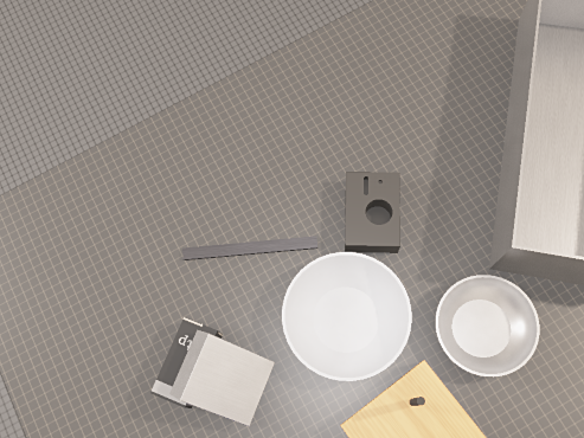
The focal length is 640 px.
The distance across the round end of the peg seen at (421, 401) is 8 mm.
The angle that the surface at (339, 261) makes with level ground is 60°.
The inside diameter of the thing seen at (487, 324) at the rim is 98 mm.
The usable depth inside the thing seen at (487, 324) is 27 mm.
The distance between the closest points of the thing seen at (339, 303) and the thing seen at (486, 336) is 26 mm.
